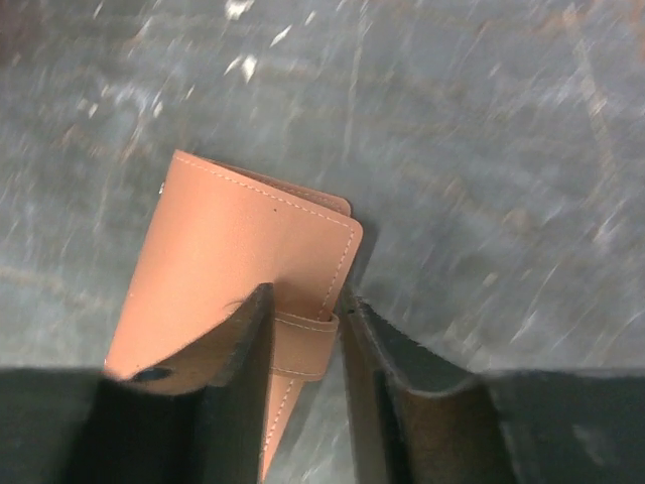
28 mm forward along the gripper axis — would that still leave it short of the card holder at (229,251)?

No

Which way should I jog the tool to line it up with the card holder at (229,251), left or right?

Left

